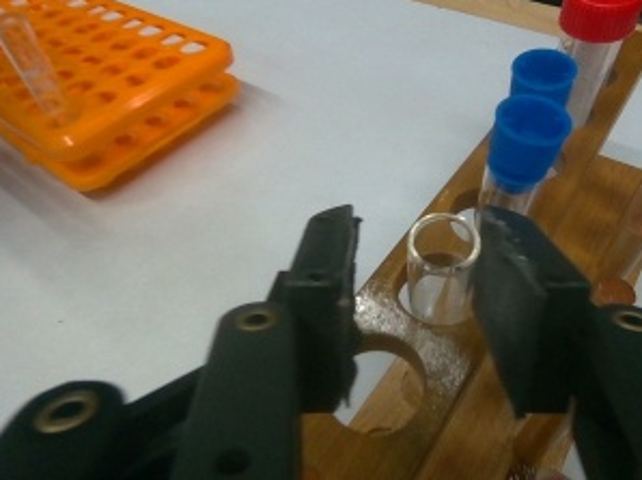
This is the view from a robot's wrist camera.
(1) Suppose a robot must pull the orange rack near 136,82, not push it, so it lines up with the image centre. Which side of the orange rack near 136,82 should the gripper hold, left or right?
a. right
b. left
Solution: a.
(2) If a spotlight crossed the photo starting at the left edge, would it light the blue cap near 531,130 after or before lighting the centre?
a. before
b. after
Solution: b.
